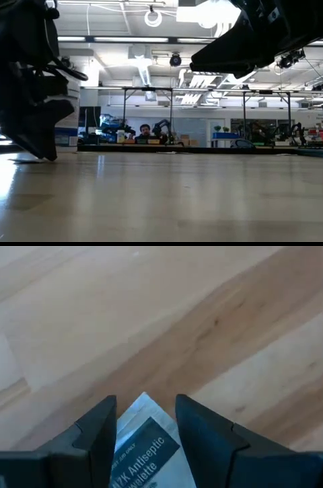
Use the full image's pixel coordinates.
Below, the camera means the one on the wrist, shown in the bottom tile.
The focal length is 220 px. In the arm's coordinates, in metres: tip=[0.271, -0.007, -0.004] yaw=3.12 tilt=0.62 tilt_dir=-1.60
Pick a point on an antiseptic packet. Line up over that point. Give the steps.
Antiseptic packet: at (141, 443)
Spot straight below the gripper: (149, 407)
Offset right in the picture ≈ -0.005 m
Offset up in the picture ≈ -0.017 m
Picture right, in the arm's axes = (cos(yaw), sin(yaw)) = (cos(3.12), sin(3.12)) = (-1.000, 0.022)
Picture up, in the arm's axes = (-sin(yaw), cos(yaw)) = (-0.022, -1.000)
Move = offset right × picture right + offset up × picture up = -0.005 × (-1.000, 0.022) + (-0.017) × (-0.022, -1.000) = (0.005, 0.017) m
Target = tip + move = (0.271, -0.007) + (0.005, 0.017) = (0.276, 0.010) m
Distance to move = √(0.005² + 0.017²) = 0.018 m
Already lined up (within 0.02 m)? 0.018 < 0.02, so yes
